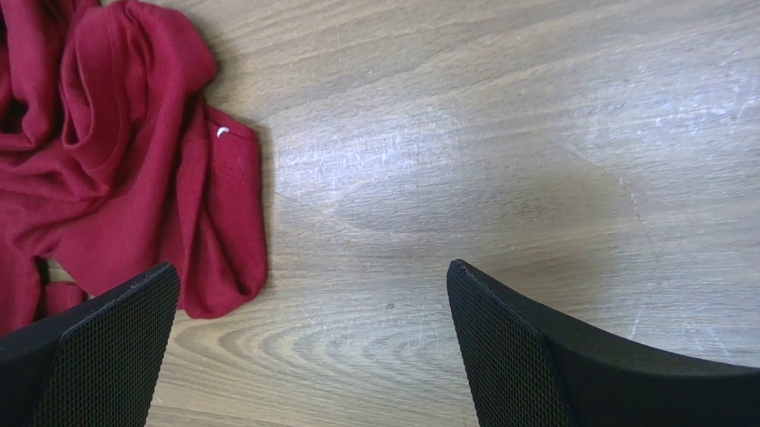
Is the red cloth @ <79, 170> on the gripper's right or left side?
Looks like left.

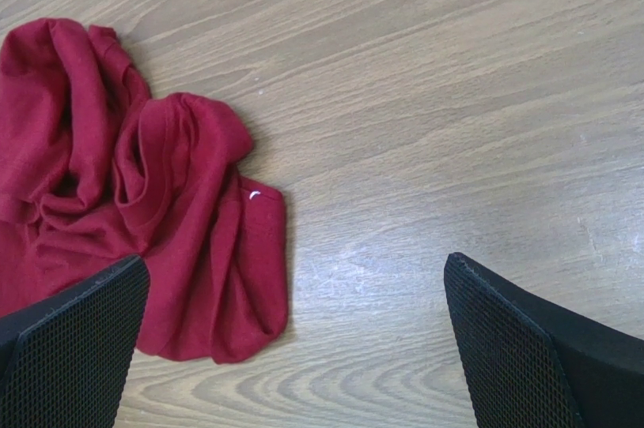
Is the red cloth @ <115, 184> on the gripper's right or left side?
Looks like left.

